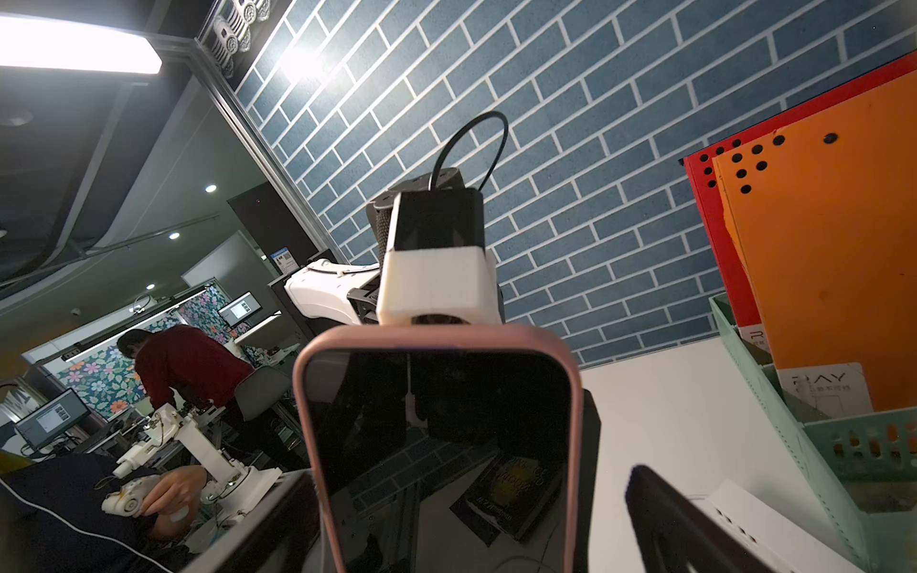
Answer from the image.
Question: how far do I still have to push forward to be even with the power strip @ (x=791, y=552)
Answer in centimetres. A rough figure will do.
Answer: 9

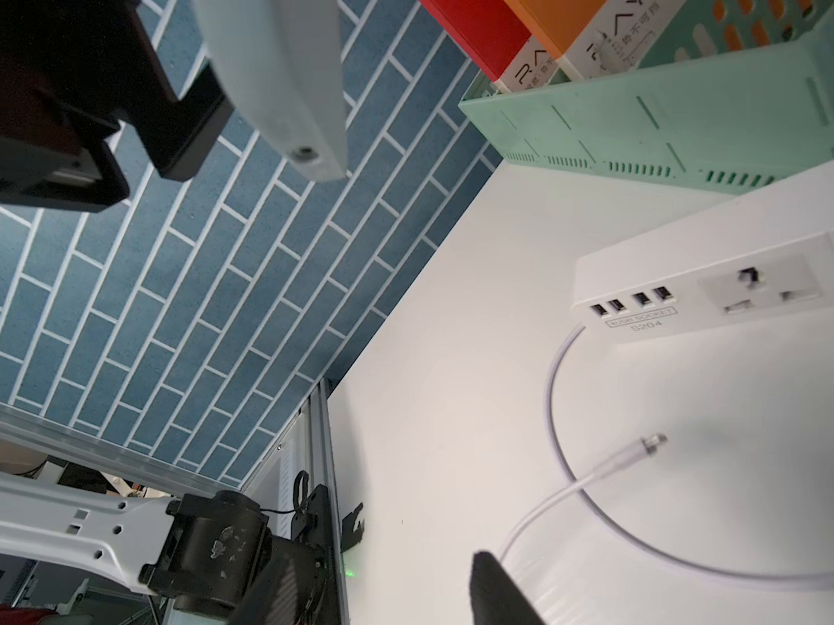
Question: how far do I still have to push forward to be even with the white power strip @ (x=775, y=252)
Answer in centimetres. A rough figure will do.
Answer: 9

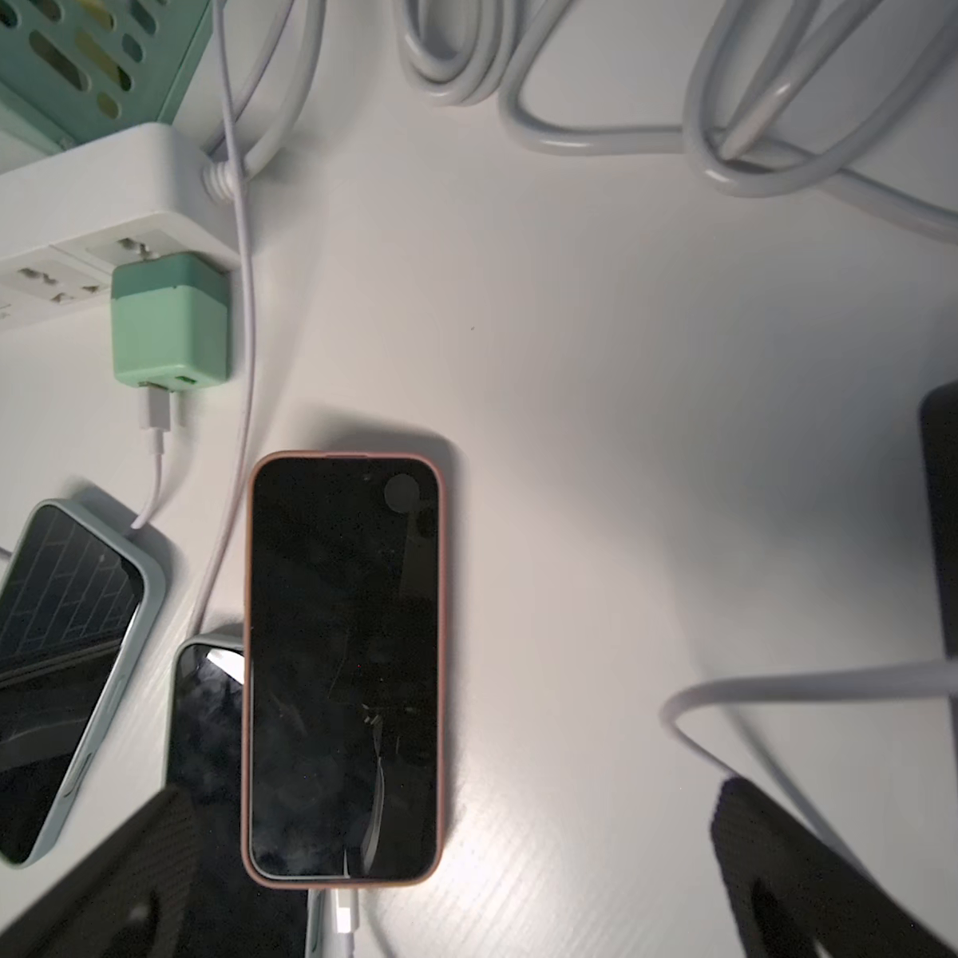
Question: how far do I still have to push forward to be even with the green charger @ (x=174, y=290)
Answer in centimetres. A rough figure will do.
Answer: 16

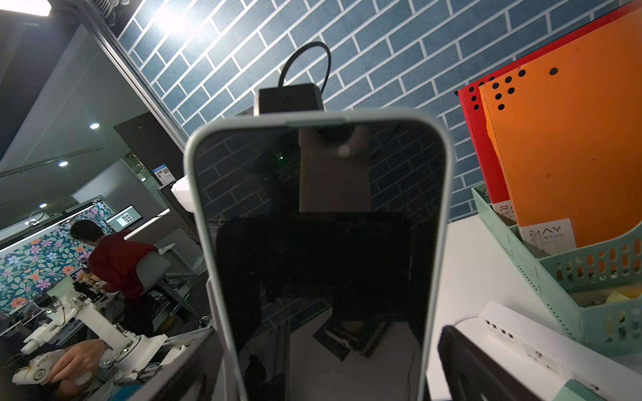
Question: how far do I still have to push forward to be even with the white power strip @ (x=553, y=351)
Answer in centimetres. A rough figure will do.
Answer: 11

